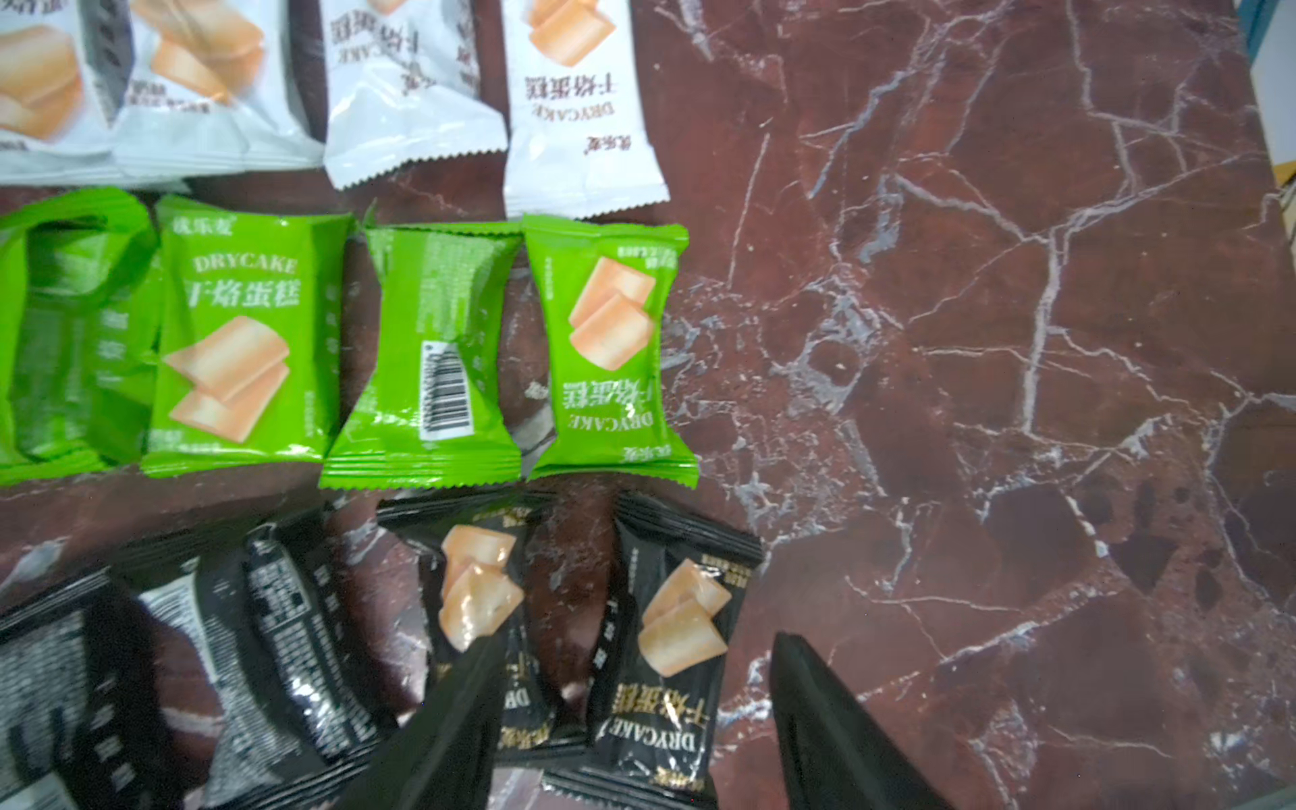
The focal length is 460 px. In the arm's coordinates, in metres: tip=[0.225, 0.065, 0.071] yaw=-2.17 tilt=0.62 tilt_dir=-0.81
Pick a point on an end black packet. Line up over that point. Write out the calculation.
End black packet: pixel (673, 646)
Spot straight below the gripper: (614, 590)
Offset right in the picture ~ 0.018 m
Offset up in the picture ~ -0.014 m
Picture right, in the arm's axes = (cos(yaw), sin(yaw)) = (cos(-2.17), sin(-2.17)) = (-0.564, -0.826)
Picture up, in the arm's axes = (-sin(yaw), cos(yaw)) = (0.826, -0.564)
Move = offset right * picture right + offset up * picture up = 0.018 * (-0.564, -0.826) + (-0.014) * (0.826, -0.564) = (-0.022, -0.007) m
Target = tip + move = (0.225, 0.065) + (-0.022, -0.007) = (0.203, 0.058) m
Length of the move = sqrt((-0.022)**2 + (-0.007)**2) = 0.023 m
Already lined up (within 0.02 m)? 0.023 >= 0.02, so no
